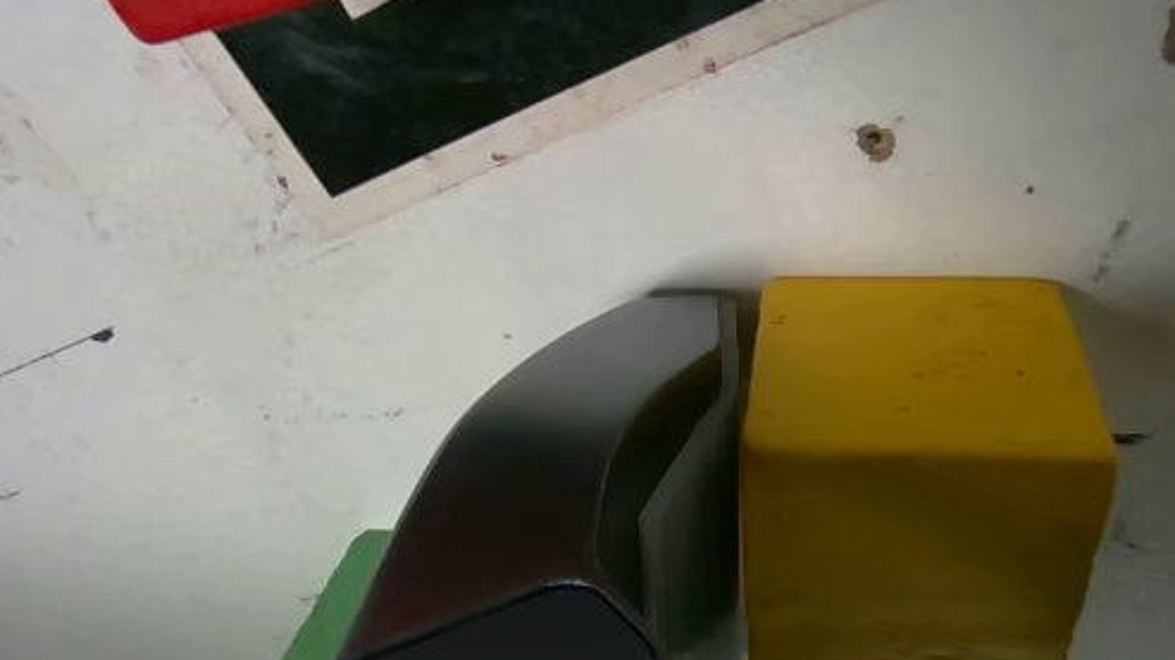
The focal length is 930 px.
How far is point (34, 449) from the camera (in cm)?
16.9
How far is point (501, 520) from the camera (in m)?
0.083
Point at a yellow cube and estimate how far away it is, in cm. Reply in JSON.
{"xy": [930, 465], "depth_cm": 9.8}
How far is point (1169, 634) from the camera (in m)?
0.167
